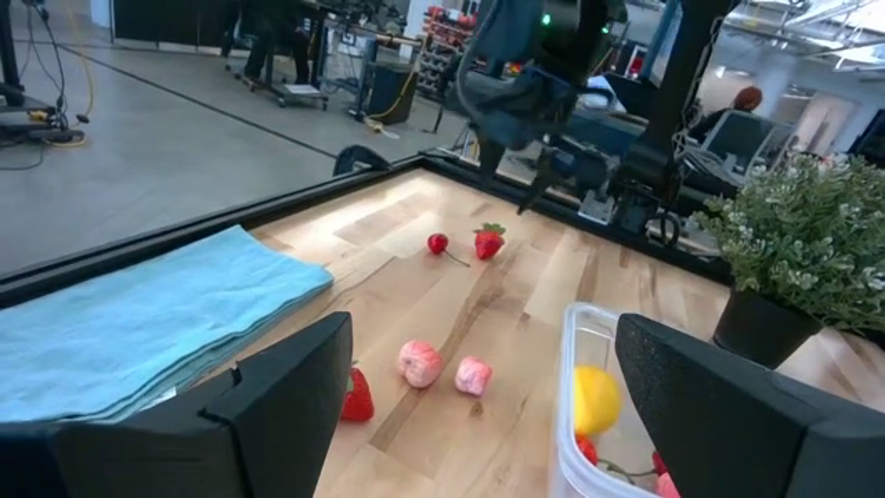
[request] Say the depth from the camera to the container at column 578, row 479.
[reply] Roughly 218 mm
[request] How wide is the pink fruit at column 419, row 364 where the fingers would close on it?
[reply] Roughly 33 mm
